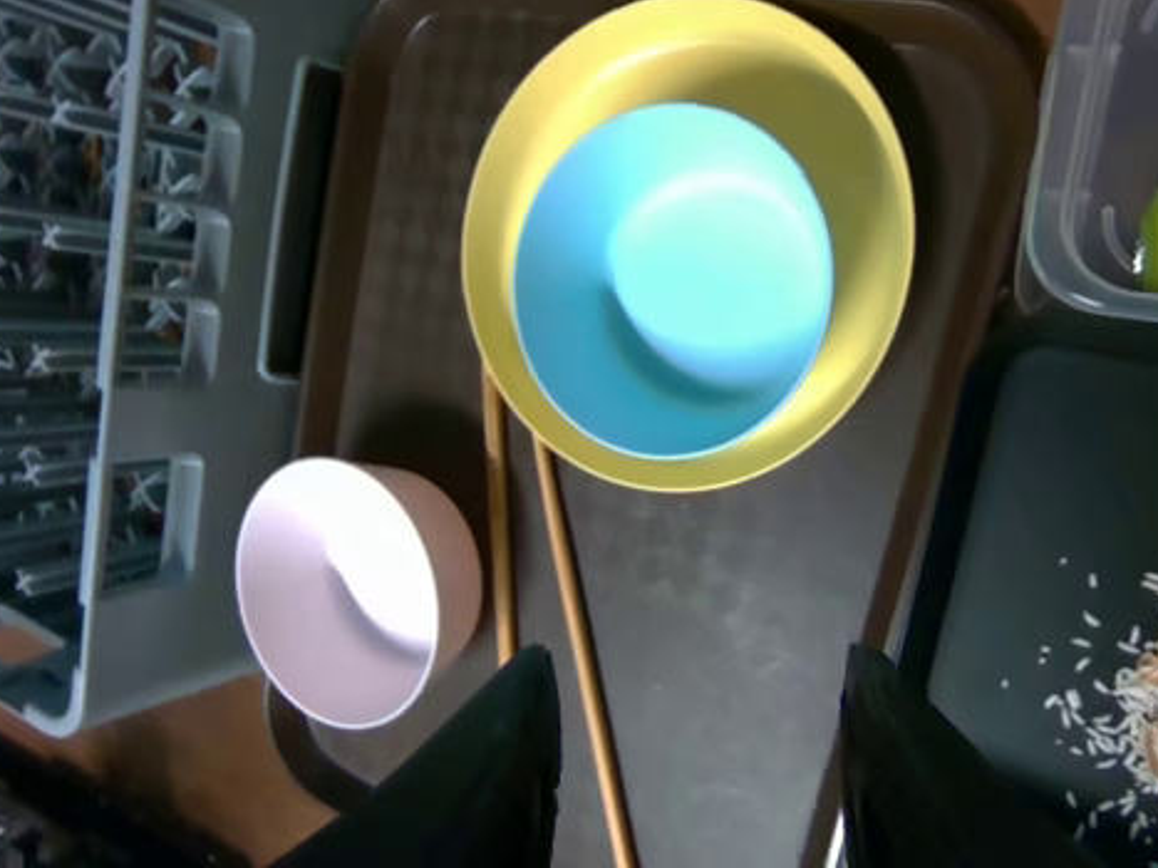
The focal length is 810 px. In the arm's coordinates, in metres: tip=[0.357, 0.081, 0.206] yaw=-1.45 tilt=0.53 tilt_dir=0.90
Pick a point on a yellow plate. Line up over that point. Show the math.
Yellow plate: pixel (846, 125)
Going straight down, the gripper lands at: (918, 484)
Offset right in the image ≈ -0.027 m
Offset up in the image ≈ 0.128 m
Image right, in the arm's axes = (cos(yaw), sin(yaw)) = (cos(-1.45), sin(-1.45)) = (0.121, -0.993)
Image up, in the arm's axes = (-sin(yaw), cos(yaw)) = (0.993, 0.121)
Move = offset right × image right + offset up × image up = -0.027 × (0.121, -0.993) + 0.128 × (0.993, 0.121) = (0.124, 0.042) m
Target = tip + move = (0.357, 0.081) + (0.124, 0.042) = (0.481, 0.123) m
Length of the move = √(0.124² + 0.042²) = 0.131 m
Lined up to begin with (within 0.02 m)? 0.131 ≥ 0.02, so no
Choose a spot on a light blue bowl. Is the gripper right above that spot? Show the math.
Light blue bowl: pixel (675, 271)
Going straight down, the gripper lands at: (918, 484)
Offset right in the image ≈ -0.095 m
Offset up in the image ≈ 0.080 m
Image right, in the arm's axes = (cos(yaw), sin(yaw)) = (cos(-1.45), sin(-1.45)) = (0.121, -0.993)
Image up, in the arm's axes = (-sin(yaw), cos(yaw)) = (0.993, 0.121)
Move = offset right × image right + offset up × image up = -0.095 × (0.121, -0.993) + 0.080 × (0.993, 0.121) = (0.068, 0.104) m
Target = tip + move = (0.357, 0.081) + (0.068, 0.104) = (0.425, 0.185) m
Length of the move = √(0.068² + 0.104²) = 0.124 m
Lined up (within 0.02 m)? 0.124 ≥ 0.02, so no
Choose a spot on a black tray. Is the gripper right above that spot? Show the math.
Black tray: pixel (1022, 546)
Going straight down, the gripper lands at: (918, 484)
Offset right in the image ≈ 0.035 m
Offset up in the image ≈ -0.020 m
Image right, in the arm's axes = (cos(yaw), sin(yaw)) = (cos(-1.45), sin(-1.45)) = (0.121, -0.993)
Image up, in the arm's axes = (-sin(yaw), cos(yaw)) = (0.993, 0.121)
Move = offset right × image right + offset up × image up = 0.035 × (0.121, -0.993) + (-0.020) × (0.993, 0.121) = (-0.016, -0.037) m
Target = tip + move = (0.357, 0.081) + (-0.016, -0.037) = (0.341, 0.044) m
Length of the move = √((-0.016)² + (-0.037)²) = 0.040 m
Lined up (within 0.02 m)? 0.040 ≥ 0.02, so no
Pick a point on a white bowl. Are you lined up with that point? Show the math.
White bowl: pixel (360, 591)
Going straight down, the gripper lands at: (918, 484)
Offset right in the image ≈ -0.266 m
Offset up in the image ≈ -0.069 m
Image right, in the arm's axes = (cos(yaw), sin(yaw)) = (cos(-1.45), sin(-1.45)) = (0.121, -0.993)
Image up, in the arm's axes = (-sin(yaw), cos(yaw)) = (0.993, 0.121)
Move = offset right × image right + offset up × image up = -0.266 × (0.121, -0.993) + (-0.069) × (0.993, 0.121) = (-0.101, 0.256) m
Target = tip + move = (0.357, 0.081) + (-0.101, 0.256) = (0.256, 0.337) m
Length of the move = √((-0.101)² + 0.256²) = 0.275 m
Lined up (within 0.02 m)? 0.275 ≥ 0.02, so no
